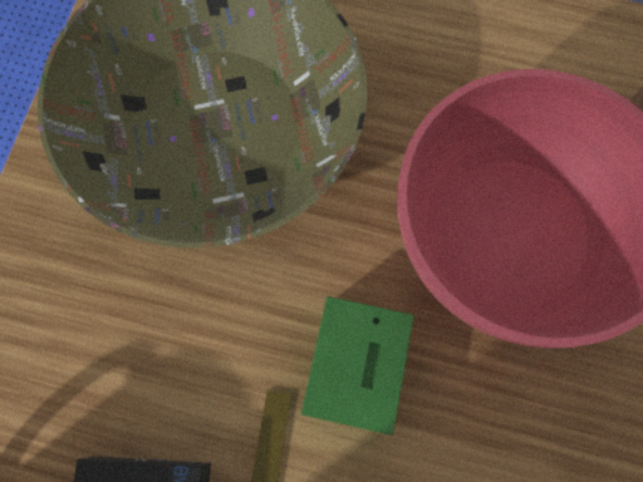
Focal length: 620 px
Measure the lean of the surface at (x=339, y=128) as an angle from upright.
approx. 39°

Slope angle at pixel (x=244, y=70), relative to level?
approx. 0°

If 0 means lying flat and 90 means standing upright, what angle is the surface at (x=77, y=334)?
approx. 0°

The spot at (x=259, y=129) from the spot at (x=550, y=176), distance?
approx. 19.7 cm

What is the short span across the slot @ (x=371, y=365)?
approx. 0.7 cm

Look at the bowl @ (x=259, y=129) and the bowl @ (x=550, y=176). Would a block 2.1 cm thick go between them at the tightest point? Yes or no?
yes

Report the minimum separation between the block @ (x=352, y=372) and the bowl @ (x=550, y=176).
approx. 1.7 cm

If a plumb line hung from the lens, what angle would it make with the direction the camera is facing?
approx. 16°

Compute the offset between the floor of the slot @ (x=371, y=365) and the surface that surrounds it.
approx. 0.5 cm

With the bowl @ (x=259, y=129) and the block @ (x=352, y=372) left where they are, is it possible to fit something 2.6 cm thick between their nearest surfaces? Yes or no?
yes

